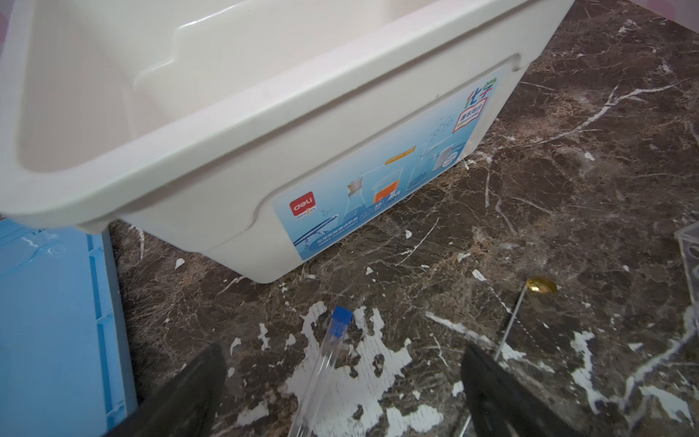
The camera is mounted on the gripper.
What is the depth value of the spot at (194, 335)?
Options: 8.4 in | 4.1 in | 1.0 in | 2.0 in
8.4 in
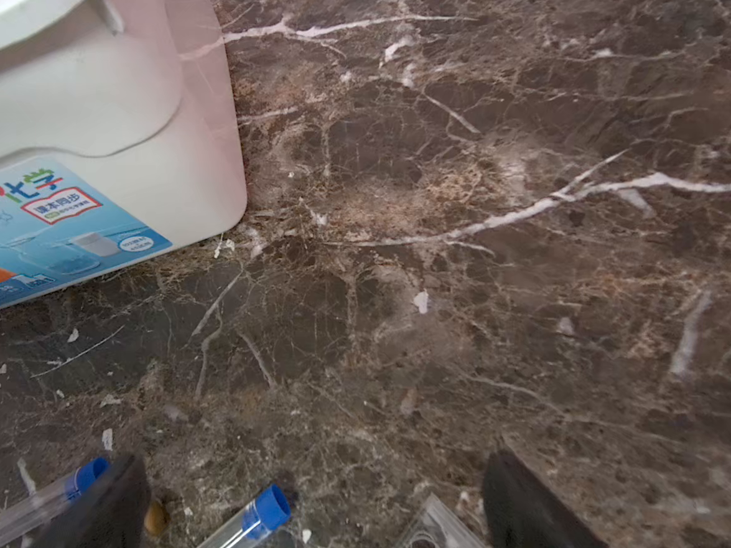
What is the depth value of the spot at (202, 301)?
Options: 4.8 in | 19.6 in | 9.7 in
9.7 in
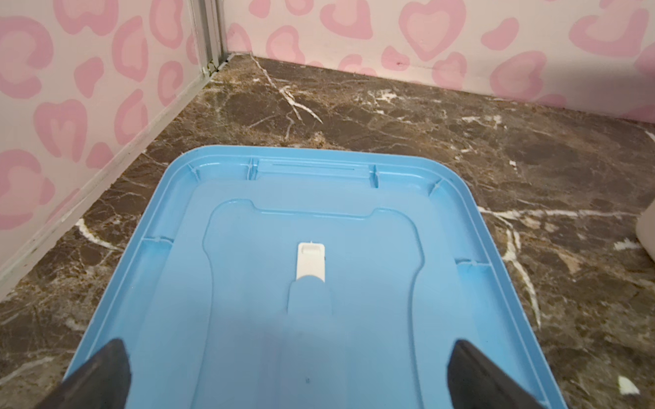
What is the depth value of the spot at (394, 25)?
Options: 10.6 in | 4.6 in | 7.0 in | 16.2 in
16.2 in
